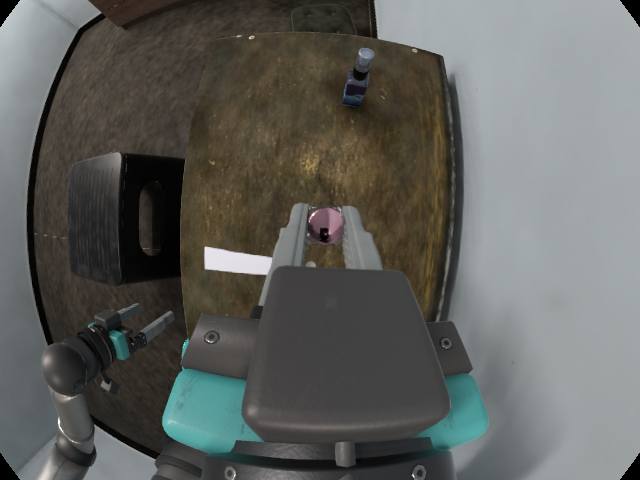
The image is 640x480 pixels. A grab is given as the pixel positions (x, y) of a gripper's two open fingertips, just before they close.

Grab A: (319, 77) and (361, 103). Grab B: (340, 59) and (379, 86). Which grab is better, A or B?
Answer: B

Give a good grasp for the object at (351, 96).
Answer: [[342, 65], [377, 76]]

